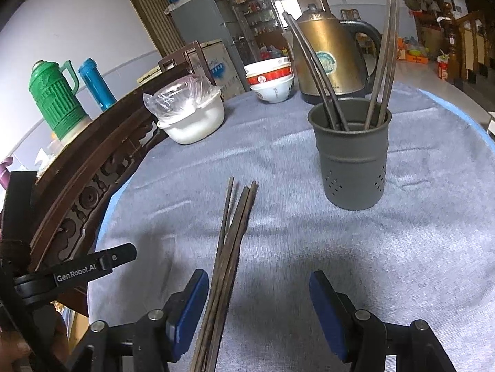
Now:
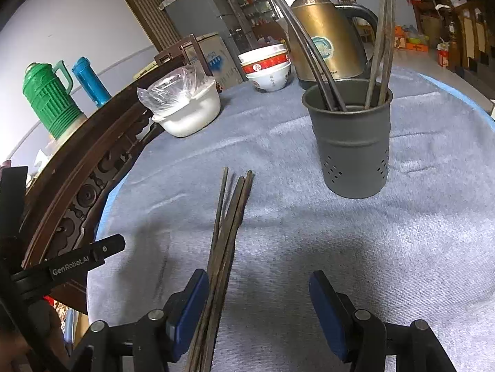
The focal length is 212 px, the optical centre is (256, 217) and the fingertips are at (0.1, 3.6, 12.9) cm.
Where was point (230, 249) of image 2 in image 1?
[235, 255]
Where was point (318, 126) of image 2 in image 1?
[321, 143]
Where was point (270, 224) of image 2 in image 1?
[274, 232]
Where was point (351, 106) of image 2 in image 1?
[352, 123]
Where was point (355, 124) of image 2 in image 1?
[356, 142]
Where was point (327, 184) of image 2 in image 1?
[328, 196]
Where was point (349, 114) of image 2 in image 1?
[351, 133]
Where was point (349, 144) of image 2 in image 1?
[349, 161]
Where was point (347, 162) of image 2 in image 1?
[347, 176]
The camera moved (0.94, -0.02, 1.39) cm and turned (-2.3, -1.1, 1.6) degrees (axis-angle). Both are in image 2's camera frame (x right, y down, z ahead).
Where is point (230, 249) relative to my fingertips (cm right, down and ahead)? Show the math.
Match in image 1: (235, 255)
Lens distortion: small
Without the rotation = (235, 255) rotated by (2.3, 1.1, -1.6) degrees = (240, 247)
Parallax in x = 240 - 230 = 10 px
Pixels from centre = 240 - 256 = -16 px
Depth = (focal length * move right - pixels from centre * move ahead) / parallax = (212 * 0.94 - (-16) * 1.39) / 10 = (199.28 - (-22.24)) / 10 = 221.52 / 10 = 22.2 cm
Right of the camera = (x - centre x) * depth / focal length = (230 - 256) * 22.2 / 212 = -2.7 cm
Down from the camera = (y - centre y) * depth / focal length = (249 - 217) * 22.2 / 212 = 3.4 cm
From the fingertips = (right, down, depth) - fingertips = (-2.7, 3.4, 22.2) - (0.1, 3.6, 12.9) = (-2.8, -0.2, 9.3) cm
Would closing now pinch that exact spot? no
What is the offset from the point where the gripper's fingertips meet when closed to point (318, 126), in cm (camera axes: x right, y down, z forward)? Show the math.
Match in image 1: (321, 143)
Lens distortion: too large to triangulate
Estimated depth: about 16.0 cm
Right of the camera: about 5.1 cm
Down from the camera: about -7.6 cm
From the fingertips = (right, down, depth) - fingertips = (5.1, -7.6, 16.0) - (0.1, 3.6, 12.9) = (5.0, -11.2, 3.1) cm
Would closing now pinch that exact spot? no
